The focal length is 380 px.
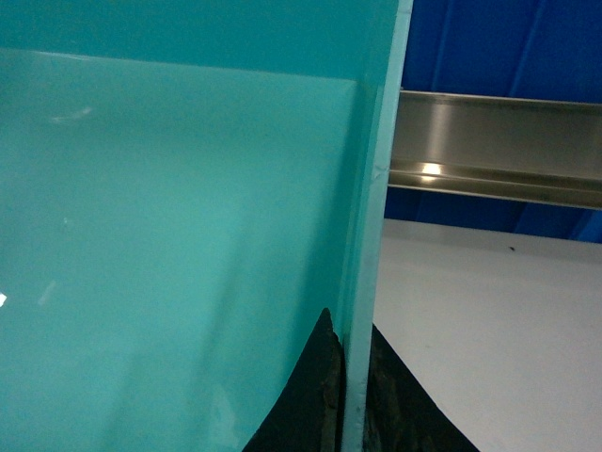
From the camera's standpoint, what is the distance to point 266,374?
17.6 cm

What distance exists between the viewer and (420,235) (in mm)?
469

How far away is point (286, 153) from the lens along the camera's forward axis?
0.21m

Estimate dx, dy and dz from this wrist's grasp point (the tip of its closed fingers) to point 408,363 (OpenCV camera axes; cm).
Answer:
(8.2, 9.6, 24.4)

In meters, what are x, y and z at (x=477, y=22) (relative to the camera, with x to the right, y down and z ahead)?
(0.137, -0.172, 0.308)

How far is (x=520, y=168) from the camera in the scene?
0.37m

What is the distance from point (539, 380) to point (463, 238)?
17.9 cm

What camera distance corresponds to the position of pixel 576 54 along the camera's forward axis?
31.3cm

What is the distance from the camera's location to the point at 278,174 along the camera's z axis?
0.21 metres

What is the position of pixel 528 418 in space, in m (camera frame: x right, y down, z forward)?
(0.179, 0.151, 0.310)

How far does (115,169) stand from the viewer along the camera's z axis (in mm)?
210

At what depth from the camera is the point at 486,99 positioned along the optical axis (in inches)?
13.40

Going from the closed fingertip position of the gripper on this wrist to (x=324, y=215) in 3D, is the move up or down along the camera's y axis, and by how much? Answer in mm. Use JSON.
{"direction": "up", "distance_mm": 32}

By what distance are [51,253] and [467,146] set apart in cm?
34.8

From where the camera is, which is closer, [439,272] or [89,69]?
[89,69]

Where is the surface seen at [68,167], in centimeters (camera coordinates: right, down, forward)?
(-13.5, -3.7, 21.2)

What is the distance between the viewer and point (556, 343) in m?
0.36

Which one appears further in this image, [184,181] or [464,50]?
[464,50]

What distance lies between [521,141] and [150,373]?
0.36 meters

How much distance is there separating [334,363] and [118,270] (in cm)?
15.6

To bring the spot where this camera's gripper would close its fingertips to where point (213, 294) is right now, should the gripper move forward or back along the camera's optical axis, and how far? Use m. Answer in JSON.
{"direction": "forward", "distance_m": 0.087}

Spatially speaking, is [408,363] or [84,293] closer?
[84,293]

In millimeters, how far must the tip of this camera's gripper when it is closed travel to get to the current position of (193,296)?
110

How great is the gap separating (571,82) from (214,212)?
325mm

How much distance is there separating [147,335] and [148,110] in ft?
0.42
